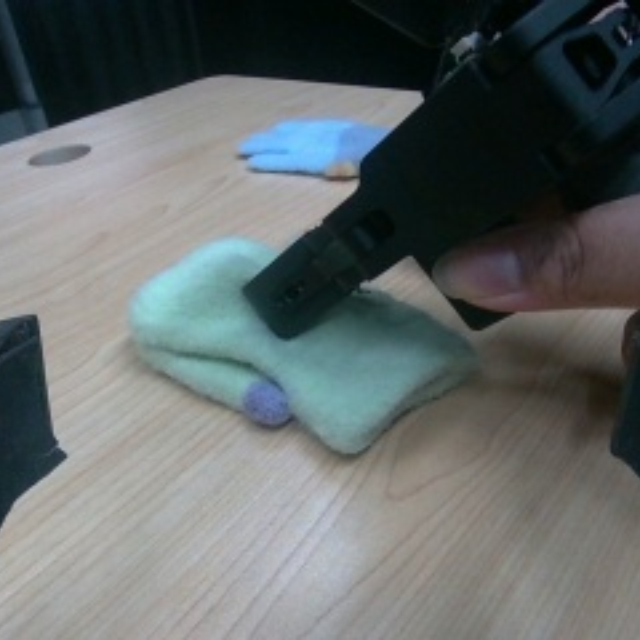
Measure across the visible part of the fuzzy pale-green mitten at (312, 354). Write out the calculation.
Physical span ≈ 10.9 cm
Opposite edges: (143, 286), (424, 400)
Span in pixels = sqrt((424 - 143)^2 + (400 - 286)^2) = 303 px
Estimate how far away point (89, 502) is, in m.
0.17
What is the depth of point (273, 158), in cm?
37.7
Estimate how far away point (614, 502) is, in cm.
15.0
